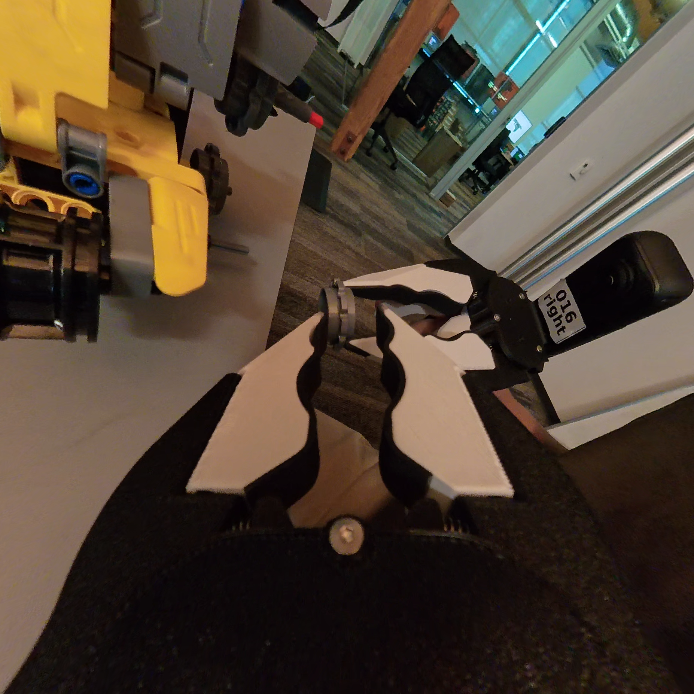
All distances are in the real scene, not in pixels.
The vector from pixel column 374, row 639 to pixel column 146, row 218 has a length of 0.3 ft.
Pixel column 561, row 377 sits 7.5 ft from the camera.
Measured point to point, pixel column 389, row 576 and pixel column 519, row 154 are 20.1 ft apart.
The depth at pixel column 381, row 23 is 13.2 ft.
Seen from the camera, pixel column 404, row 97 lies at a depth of 9.4 ft.
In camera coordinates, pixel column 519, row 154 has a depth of 15.2 ft.
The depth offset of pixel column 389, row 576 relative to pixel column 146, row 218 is -0.1 ft.
